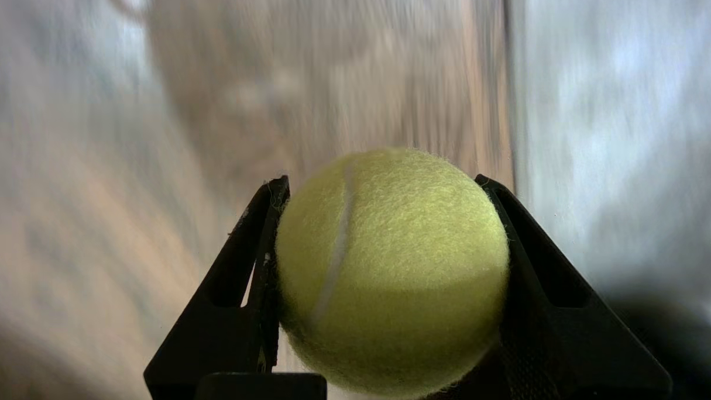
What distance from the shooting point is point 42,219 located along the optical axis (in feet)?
0.906

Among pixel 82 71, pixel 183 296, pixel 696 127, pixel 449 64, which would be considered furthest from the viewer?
pixel 696 127

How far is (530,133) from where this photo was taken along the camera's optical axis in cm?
36.8

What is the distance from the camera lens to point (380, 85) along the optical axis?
29.9cm

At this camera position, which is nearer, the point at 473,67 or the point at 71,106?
the point at 71,106

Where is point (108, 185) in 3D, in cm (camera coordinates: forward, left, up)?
(27.8, 18.2, 1.1)

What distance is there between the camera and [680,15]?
34.2cm

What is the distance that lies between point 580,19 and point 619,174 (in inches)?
8.41

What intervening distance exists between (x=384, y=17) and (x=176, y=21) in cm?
13.6

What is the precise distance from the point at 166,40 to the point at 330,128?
12.8 centimetres

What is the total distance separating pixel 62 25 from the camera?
21.7 centimetres

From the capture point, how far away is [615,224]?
500 mm

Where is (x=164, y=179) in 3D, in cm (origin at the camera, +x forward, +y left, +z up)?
(28.9, 14.6, 1.5)

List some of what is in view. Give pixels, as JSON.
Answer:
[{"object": "fuzzy fluorescent yellow-green tennis ball", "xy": [391, 272]}]

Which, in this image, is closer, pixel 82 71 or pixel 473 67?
pixel 82 71

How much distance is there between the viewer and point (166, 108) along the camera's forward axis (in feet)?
0.853

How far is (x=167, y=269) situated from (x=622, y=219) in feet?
1.775

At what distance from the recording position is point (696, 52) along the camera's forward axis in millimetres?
373
